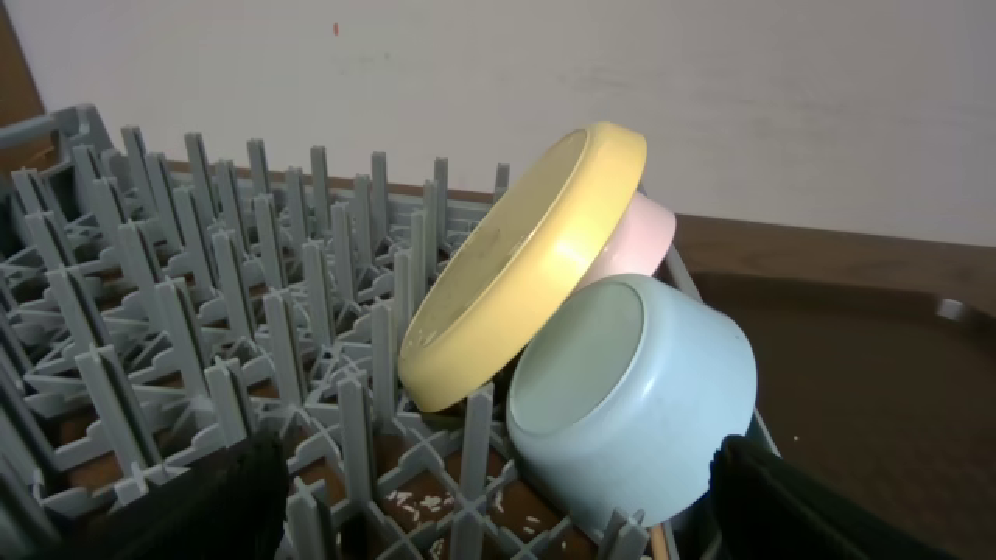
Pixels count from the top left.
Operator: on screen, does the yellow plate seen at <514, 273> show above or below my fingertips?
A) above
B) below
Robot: A
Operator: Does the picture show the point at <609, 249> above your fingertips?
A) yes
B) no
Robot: A
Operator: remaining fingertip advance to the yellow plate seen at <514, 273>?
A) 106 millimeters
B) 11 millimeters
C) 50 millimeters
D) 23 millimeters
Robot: A
